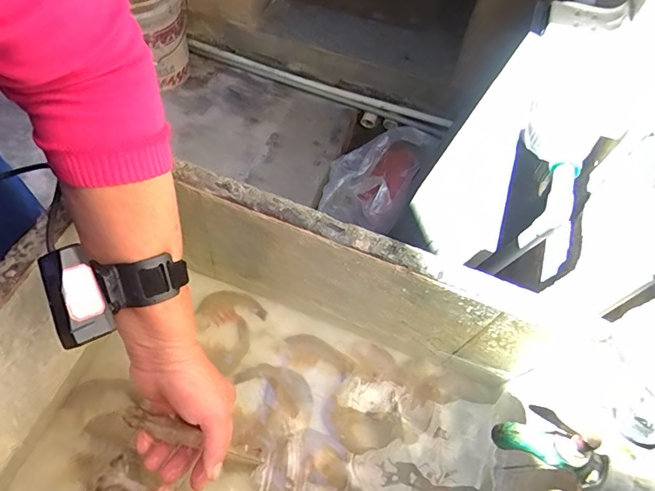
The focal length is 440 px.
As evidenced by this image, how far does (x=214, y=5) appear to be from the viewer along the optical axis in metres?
1.422

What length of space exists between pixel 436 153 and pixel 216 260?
1.100m

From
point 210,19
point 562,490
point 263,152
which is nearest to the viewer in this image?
point 562,490

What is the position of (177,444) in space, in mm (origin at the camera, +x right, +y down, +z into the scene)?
(-144, 191, 426)

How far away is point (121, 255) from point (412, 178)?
51.77 inches

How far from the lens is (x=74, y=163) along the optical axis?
303mm

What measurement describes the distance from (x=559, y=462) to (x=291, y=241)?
0.272 metres

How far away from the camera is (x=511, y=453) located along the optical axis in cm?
43.4

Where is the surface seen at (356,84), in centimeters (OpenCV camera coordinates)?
(10.1, -56.6, 156.2)

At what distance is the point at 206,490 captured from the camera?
0.422m

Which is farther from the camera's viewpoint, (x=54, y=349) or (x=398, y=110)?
(x=398, y=110)

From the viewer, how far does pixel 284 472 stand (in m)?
0.454

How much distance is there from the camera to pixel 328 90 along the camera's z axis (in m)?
1.590

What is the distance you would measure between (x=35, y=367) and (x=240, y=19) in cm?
140.6

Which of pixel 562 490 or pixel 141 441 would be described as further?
pixel 141 441

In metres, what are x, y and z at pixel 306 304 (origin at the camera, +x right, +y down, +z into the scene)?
(-0.025, 0.070, 0.524)

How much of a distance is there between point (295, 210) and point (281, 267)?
0.084 meters

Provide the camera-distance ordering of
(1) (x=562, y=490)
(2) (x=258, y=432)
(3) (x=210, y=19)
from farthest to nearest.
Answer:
(3) (x=210, y=19) > (2) (x=258, y=432) > (1) (x=562, y=490)

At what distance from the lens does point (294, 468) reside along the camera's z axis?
1.497ft

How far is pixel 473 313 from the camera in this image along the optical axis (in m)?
0.416

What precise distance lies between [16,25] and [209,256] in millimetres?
316

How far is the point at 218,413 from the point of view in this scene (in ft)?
1.228

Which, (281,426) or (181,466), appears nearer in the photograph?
(181,466)
